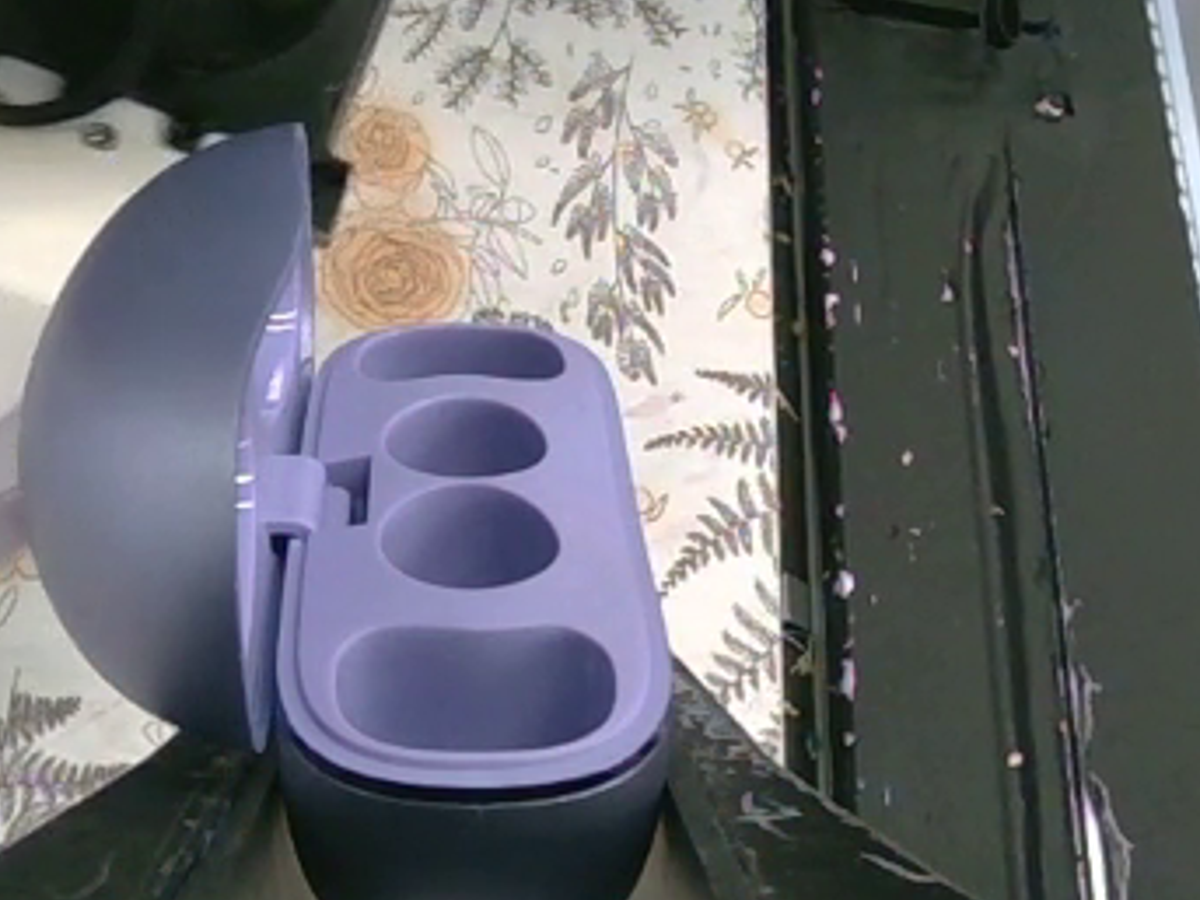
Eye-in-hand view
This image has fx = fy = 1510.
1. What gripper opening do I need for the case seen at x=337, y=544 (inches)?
About 2.2 inches across.
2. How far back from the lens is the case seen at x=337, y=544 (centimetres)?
The case seen at x=337, y=544 sits about 11.1 centimetres away.
